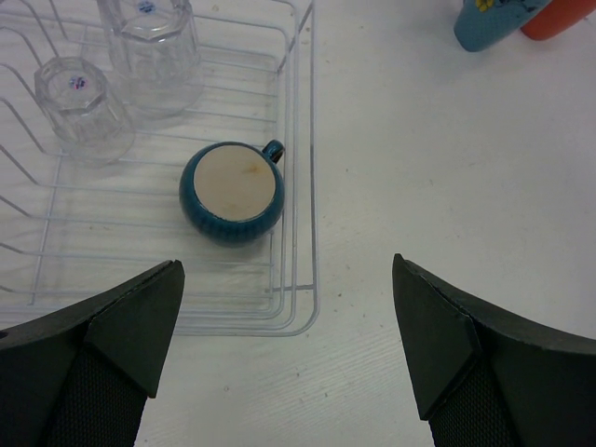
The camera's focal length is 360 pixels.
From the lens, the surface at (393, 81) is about 43.4 centimetres away.
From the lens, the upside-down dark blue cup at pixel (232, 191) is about 27.2 centimetres away.
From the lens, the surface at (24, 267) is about 30.6 centimetres away.
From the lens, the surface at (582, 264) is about 42.9 centimetres away.
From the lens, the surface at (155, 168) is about 35.0 centimetres away.
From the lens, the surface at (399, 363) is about 35.4 centimetres away.
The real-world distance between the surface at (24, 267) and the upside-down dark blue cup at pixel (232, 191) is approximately 19.8 centimetres.
